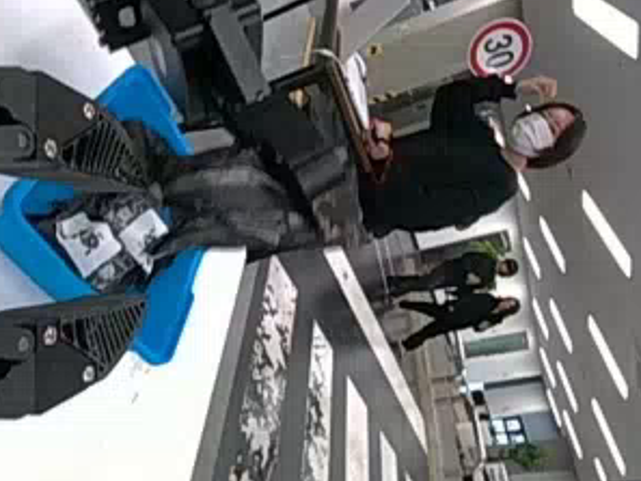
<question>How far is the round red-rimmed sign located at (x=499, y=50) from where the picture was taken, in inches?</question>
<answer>Somewhere near 140.3 inches.</answer>
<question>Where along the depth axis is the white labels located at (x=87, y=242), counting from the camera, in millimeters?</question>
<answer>471 millimeters, roughly.</answer>
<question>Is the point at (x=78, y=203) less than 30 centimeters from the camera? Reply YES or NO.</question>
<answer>NO</answer>
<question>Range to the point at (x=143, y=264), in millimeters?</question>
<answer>Its depth is about 547 millimeters.</answer>
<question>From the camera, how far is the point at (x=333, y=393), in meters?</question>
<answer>Roughly 3.516 meters.</answer>
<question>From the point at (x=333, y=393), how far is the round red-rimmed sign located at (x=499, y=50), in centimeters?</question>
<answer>They're about 286.0 centimeters apart.</answer>
